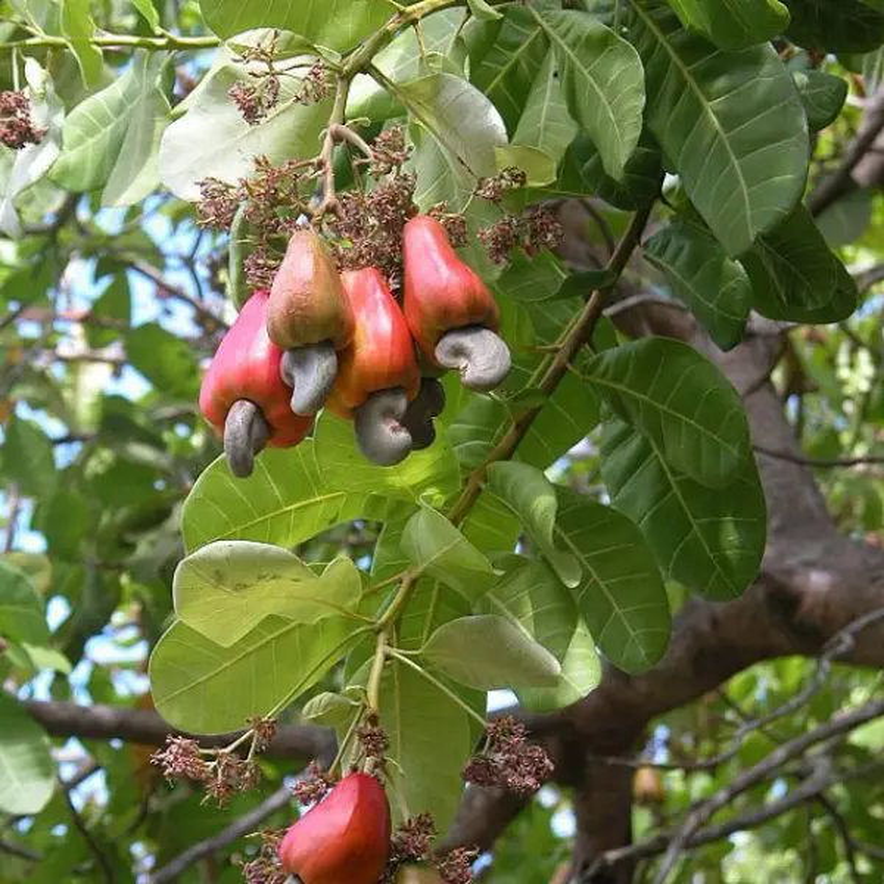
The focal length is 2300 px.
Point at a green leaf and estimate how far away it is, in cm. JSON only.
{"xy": [273, 501], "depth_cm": 121.2}
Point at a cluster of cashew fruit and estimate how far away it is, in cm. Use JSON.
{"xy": [354, 351], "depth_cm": 104.8}
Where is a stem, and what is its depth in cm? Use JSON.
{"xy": [557, 366], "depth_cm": 131.7}
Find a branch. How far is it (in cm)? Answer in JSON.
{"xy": [161, 730], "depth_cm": 196.8}
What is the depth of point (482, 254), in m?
1.23
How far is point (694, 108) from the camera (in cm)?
120.9
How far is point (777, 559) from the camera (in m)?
1.90
